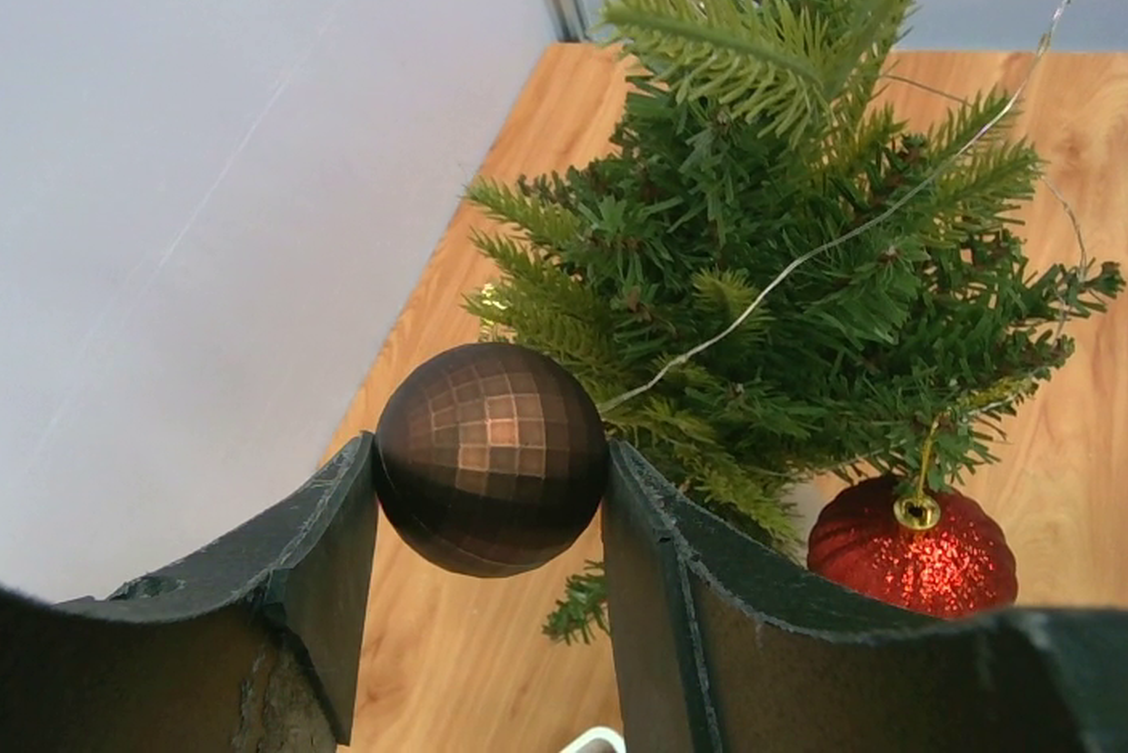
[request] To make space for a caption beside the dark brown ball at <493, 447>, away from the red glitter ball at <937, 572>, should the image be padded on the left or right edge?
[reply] left
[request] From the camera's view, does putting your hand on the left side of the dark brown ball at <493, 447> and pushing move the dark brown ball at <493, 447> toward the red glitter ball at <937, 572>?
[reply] yes
